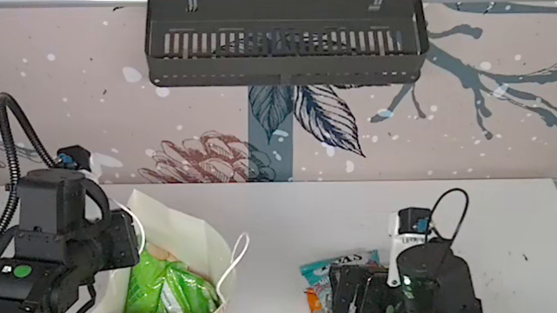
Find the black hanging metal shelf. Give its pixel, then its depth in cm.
(244, 43), 107.0 cm
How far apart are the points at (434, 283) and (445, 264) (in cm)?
2.9
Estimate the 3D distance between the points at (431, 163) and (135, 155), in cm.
57.1
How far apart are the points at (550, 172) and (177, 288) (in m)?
0.815
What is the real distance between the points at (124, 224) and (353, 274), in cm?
27.1
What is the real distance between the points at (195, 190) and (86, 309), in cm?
61.8
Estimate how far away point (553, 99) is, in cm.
111.9
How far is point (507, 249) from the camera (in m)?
1.130
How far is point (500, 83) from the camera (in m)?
1.105
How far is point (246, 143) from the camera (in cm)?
119.9
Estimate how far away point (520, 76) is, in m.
1.092
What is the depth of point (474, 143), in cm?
120.5
